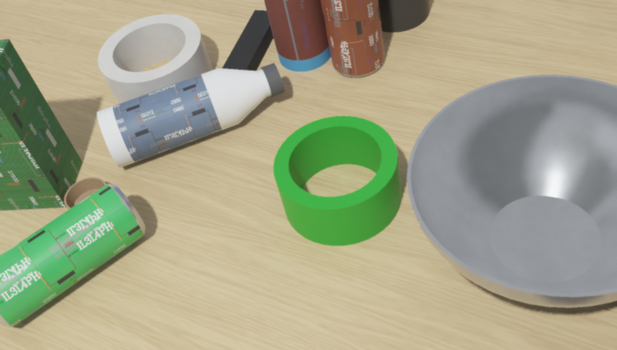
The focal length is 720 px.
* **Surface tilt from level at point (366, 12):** 90 degrees
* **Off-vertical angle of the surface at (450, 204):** 43 degrees
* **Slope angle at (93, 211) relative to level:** 13 degrees
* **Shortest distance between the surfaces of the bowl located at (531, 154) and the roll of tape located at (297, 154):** 1 in
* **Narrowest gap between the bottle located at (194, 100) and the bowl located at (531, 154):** 7 in
